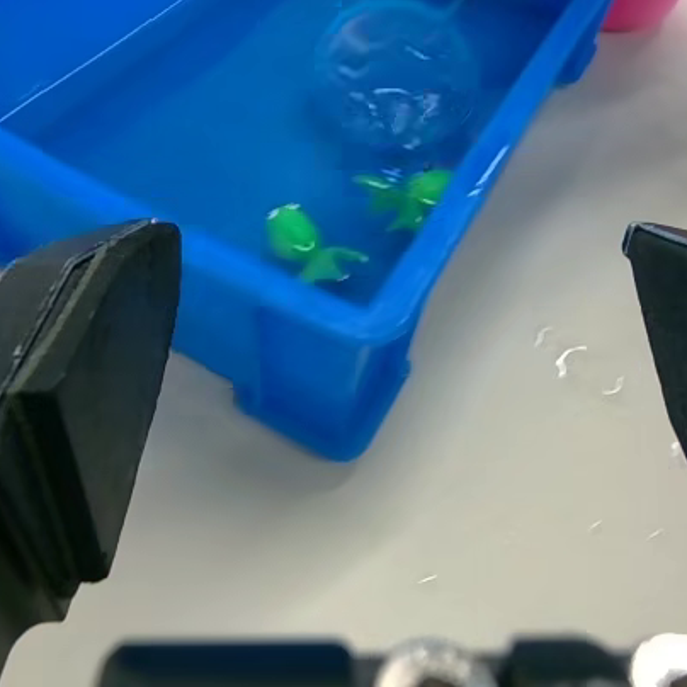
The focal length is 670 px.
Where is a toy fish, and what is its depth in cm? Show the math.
Pixel: (291, 232)
Edges: (267, 218), (348, 278)
Size in pixels = √((348 - 267)² + (278 - 218)²) = 101 px
True size ≈ 3.7 cm
Distance from the camera = focal length · true size / size in pixels = 670 · 3.7 / 101 = 24.5 cm
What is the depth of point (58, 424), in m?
0.059
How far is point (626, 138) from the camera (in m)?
0.336
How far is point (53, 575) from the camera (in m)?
0.064
